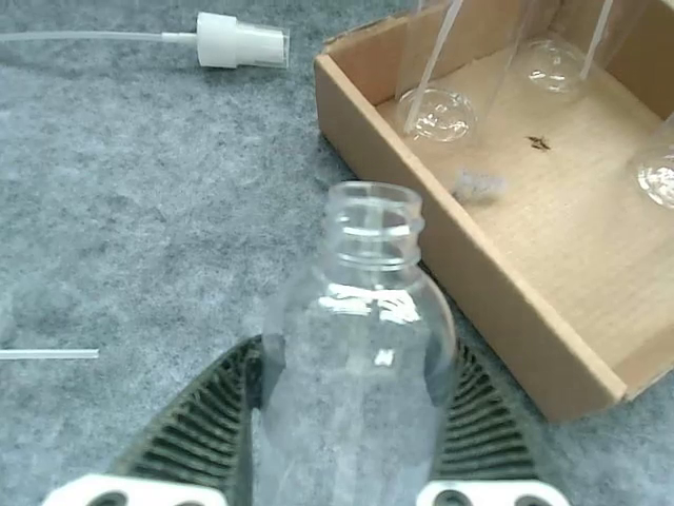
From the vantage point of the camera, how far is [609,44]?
0.726 feet

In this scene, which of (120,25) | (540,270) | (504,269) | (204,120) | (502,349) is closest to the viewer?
(504,269)

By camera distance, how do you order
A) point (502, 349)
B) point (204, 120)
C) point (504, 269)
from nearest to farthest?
point (504, 269) → point (502, 349) → point (204, 120)

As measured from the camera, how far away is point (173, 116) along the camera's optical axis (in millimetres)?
216

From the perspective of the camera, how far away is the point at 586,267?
19.0cm

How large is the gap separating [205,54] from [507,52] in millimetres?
148

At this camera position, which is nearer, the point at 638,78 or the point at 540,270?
the point at 540,270

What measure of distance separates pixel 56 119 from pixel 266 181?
0.326ft

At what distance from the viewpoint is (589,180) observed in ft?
0.686

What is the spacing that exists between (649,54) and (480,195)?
0.110 m

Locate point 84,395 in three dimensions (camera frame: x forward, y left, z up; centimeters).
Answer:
(16.0, 8.9, -4.7)

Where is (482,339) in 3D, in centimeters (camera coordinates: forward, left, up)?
(17.4, -4.9, -3.2)

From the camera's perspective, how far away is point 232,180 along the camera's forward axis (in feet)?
0.660

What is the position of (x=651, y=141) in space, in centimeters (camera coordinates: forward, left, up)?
(22.1, -14.0, 5.2)

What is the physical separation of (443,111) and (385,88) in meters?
0.029

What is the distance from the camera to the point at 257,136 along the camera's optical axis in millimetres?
213

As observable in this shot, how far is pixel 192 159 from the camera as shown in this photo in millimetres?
205

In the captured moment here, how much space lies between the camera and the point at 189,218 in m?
0.192

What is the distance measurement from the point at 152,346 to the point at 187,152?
8.6 centimetres

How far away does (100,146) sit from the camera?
0.675 ft

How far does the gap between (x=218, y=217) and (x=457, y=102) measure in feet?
0.400

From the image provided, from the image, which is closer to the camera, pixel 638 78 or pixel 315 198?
pixel 315 198
